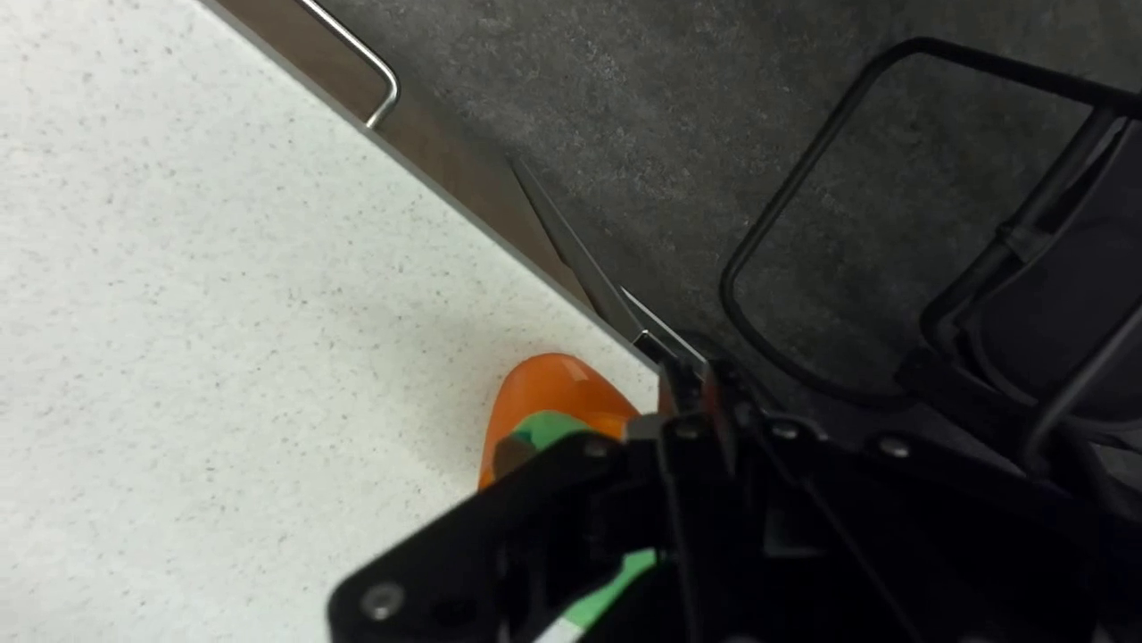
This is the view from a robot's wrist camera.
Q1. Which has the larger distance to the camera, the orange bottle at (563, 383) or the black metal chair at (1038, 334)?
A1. the black metal chair

